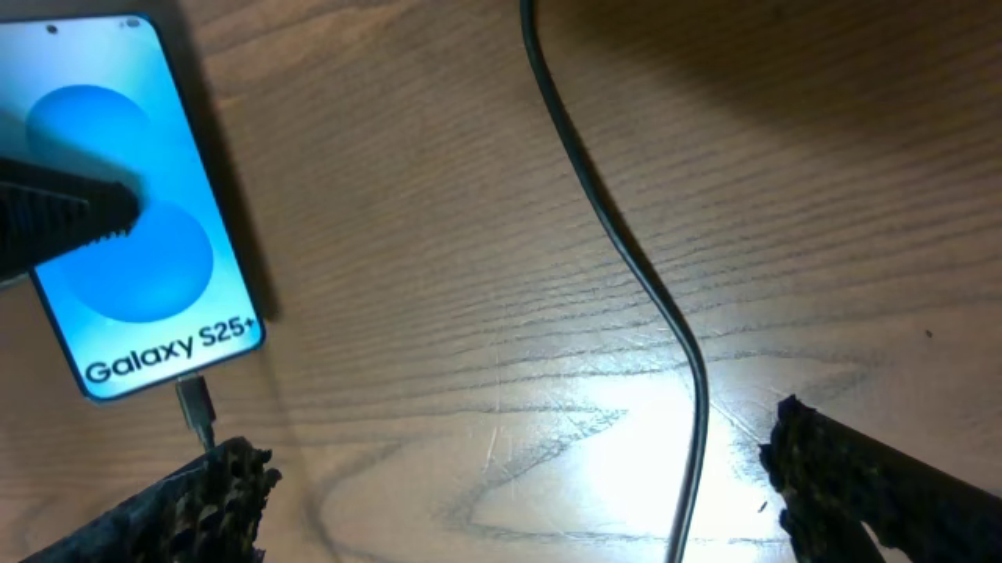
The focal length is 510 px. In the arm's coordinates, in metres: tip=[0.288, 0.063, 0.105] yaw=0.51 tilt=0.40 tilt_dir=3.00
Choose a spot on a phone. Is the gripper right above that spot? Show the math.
Phone: pixel (147, 302)
Spot straight below the gripper: (591, 315)
Error right in the picture ≈ -0.188 m
Error up in the picture ≈ 0.000 m
Picture right, in the arm's axes = (cos(yaw), sin(yaw)) = (cos(0.51), sin(0.51)) = (0.873, 0.488)
Picture up, in the arm's axes = (-sin(yaw), cos(yaw)) = (-0.488, 0.873)
Move = error right × picture right + error up × picture up = -0.188 × (0.873, 0.488) + 0.000 × (-0.488, 0.873) = (-0.164, -0.092) m
Target = tip + move = (0.288, 0.063) + (-0.164, -0.092) = (0.124, -0.029) m
Length of the move = √((-0.164)² + (-0.092)²) = 0.188 m
Lined up (within 0.02 m)? 0.188 ≥ 0.02, so no
